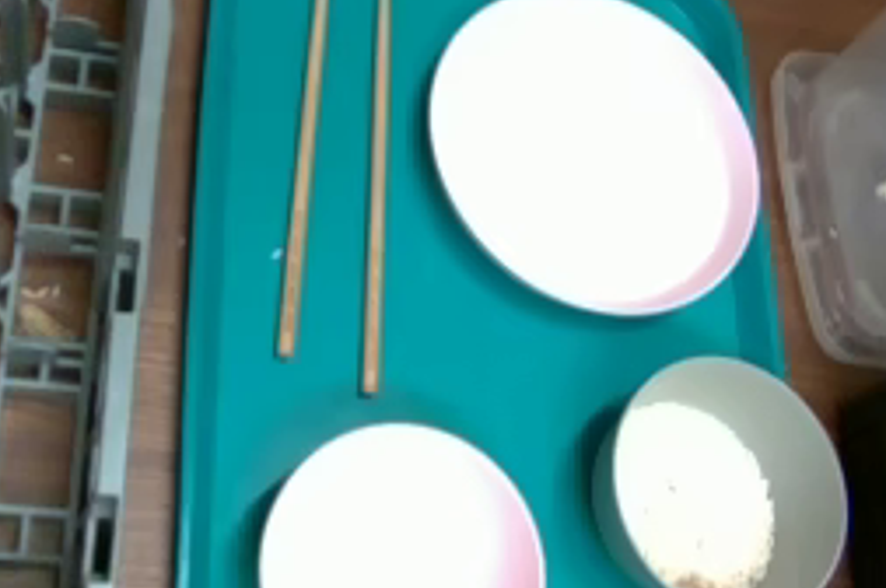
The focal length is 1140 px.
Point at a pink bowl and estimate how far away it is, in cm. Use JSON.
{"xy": [400, 561], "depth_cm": 48.1}
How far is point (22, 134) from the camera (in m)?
0.515
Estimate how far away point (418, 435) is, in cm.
48.1
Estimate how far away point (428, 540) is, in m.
0.486
